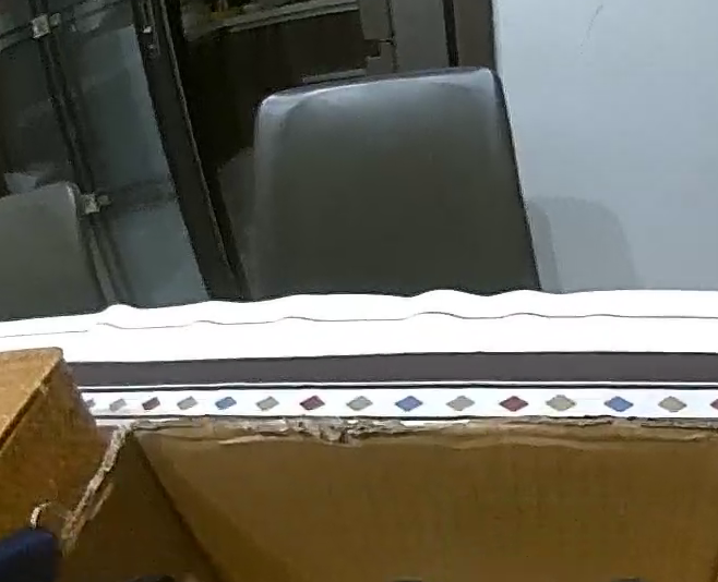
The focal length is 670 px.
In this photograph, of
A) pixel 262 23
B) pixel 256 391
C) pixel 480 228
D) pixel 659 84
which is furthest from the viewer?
pixel 262 23

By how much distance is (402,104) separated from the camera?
3.081 feet

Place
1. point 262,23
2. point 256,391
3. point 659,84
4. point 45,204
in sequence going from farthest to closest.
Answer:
point 262,23 > point 659,84 > point 45,204 > point 256,391

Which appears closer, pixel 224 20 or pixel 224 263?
pixel 224 263

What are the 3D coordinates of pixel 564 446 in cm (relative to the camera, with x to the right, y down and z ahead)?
(6.5, 4.9, 20.1)

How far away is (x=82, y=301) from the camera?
812mm

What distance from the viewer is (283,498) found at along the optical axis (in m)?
0.24

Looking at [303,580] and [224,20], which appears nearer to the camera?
[303,580]

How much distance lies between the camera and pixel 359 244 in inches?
38.02

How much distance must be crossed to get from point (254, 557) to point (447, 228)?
0.71 metres

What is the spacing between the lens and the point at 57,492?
16.51 inches

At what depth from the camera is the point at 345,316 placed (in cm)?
58.4

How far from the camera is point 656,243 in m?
1.27

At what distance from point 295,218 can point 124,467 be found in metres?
0.77

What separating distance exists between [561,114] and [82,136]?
1203 mm

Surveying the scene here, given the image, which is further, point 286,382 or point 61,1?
point 61,1

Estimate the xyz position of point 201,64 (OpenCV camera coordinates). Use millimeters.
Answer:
(-837, -1158, 3245)

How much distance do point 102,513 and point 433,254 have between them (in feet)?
2.50

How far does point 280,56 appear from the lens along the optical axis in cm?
331.0

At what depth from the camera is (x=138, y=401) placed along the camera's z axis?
0.54 metres

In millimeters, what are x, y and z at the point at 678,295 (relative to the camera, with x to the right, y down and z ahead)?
(263, -2, 517)

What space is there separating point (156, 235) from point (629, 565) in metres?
1.74

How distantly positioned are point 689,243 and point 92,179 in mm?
1490
